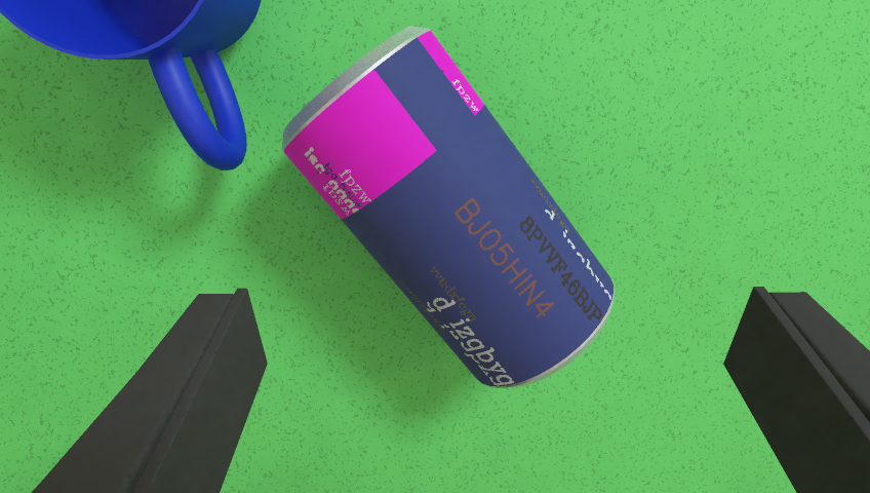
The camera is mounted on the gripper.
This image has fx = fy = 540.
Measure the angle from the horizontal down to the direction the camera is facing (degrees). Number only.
75
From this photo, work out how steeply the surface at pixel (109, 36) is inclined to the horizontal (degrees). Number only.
85
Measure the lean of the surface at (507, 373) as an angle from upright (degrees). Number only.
58
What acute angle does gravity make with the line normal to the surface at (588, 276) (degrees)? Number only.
51
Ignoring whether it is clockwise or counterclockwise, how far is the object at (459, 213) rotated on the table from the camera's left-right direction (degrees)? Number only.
52
